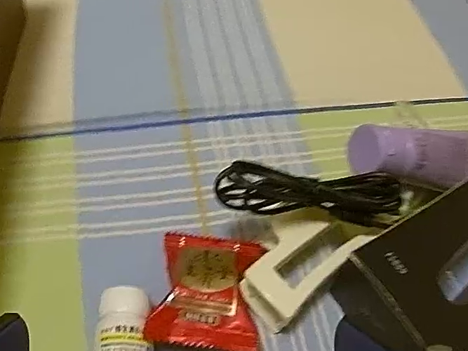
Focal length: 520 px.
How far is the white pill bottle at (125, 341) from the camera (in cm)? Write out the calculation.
True span: about 2.4 cm
Endpoints: (95, 341), (149, 341)
Apparent span = 149 - 95 = 54 px
Distance = focal length * true span / apparent span = 520 * 2.4 / 54 = 23.1 cm
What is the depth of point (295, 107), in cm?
33.9
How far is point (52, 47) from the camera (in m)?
0.361
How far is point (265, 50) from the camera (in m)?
0.368
